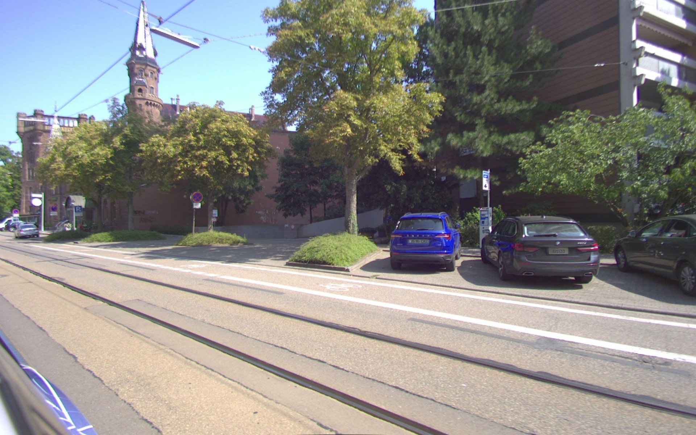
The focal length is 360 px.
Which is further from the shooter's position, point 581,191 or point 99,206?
point 99,206

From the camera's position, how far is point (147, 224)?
40.3 m

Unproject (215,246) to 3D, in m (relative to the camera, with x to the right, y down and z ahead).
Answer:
(-7.35, 1.71, 20.90)

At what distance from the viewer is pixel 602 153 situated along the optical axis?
40.3 ft

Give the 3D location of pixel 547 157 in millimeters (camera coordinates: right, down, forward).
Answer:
(8729, -2414, 15405)

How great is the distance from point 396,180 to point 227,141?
374 inches

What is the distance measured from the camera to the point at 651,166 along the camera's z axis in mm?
13135

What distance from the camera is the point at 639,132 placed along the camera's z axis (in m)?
11.0

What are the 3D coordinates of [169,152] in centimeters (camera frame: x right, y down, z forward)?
(-983, -352, 2047)

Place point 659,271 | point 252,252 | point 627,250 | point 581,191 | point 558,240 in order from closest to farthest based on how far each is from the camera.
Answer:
1. point 558,240
2. point 659,271
3. point 627,250
4. point 581,191
5. point 252,252

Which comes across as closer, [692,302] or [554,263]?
[692,302]

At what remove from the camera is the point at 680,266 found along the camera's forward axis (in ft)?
22.9

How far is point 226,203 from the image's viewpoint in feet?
123

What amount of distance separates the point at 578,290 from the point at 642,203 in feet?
35.5

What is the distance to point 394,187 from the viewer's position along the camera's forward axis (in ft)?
57.6

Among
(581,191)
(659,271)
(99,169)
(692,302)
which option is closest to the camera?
(692,302)

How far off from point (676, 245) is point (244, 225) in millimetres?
41710

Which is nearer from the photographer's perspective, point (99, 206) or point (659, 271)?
point (659, 271)

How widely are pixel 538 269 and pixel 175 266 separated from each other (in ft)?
34.9

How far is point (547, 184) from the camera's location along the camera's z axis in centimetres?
1388

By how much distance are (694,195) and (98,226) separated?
1677 inches

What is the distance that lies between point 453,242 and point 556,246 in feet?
8.79

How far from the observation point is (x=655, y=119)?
12.3 meters
